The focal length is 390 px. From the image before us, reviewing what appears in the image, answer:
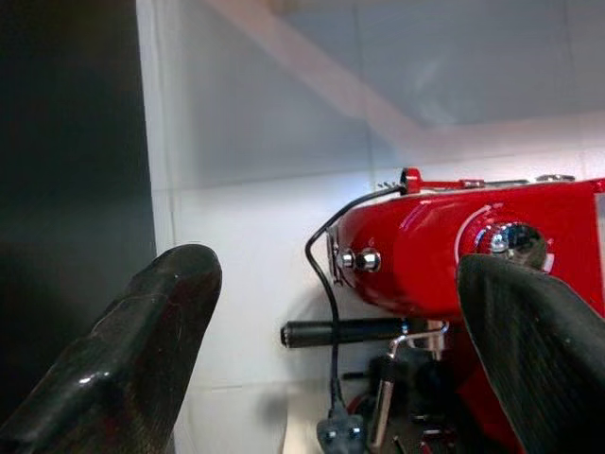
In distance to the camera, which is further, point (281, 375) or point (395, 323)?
point (281, 375)

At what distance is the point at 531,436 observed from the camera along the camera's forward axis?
0.070m

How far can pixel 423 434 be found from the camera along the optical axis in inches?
14.99

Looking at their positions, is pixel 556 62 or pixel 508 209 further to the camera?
pixel 556 62

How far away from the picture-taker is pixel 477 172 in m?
0.557

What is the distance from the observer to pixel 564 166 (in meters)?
0.558

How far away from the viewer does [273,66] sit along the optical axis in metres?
0.556

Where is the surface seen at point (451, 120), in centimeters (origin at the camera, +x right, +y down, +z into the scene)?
(21.3, -15.8, 55.7)

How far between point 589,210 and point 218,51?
0.501m

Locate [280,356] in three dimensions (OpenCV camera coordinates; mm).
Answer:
(-36, 182, 547)

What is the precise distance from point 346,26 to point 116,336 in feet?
1.928

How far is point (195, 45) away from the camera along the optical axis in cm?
55.7

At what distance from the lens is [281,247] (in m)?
0.552

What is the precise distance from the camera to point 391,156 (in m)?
0.557

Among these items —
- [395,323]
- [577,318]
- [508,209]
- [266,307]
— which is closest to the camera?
[577,318]

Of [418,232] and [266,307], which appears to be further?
[266,307]

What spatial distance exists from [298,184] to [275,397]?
1.011 ft

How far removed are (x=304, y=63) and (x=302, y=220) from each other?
9.04 inches

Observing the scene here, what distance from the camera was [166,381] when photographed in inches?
2.79

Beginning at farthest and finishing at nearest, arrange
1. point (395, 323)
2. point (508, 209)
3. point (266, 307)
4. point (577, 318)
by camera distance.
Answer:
point (266, 307)
point (395, 323)
point (508, 209)
point (577, 318)

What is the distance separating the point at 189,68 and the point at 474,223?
0.468 meters

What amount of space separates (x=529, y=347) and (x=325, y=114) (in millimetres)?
523

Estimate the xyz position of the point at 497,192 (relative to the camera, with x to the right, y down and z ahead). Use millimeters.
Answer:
(138, -26, 273)
